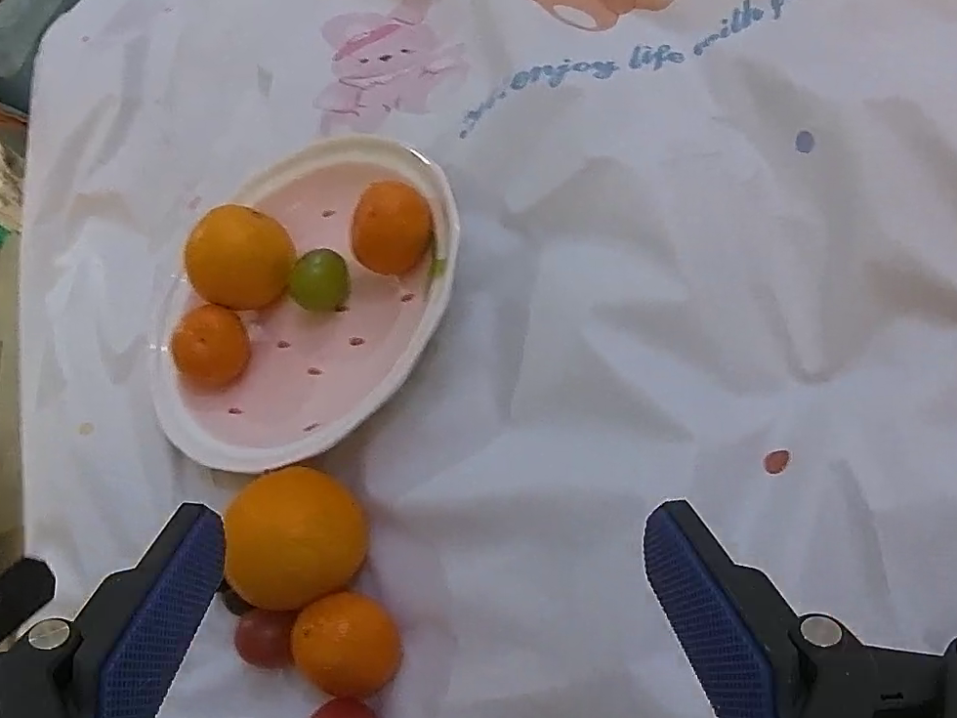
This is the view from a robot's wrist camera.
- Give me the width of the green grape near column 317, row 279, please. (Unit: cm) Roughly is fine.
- 3 centimetres
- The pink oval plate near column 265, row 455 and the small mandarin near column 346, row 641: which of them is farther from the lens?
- The pink oval plate
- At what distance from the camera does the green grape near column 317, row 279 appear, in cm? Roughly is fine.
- 30 centimetres
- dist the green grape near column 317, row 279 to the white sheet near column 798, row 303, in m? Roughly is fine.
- 0.22 metres
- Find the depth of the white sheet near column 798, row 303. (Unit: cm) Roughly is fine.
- 20 centimetres
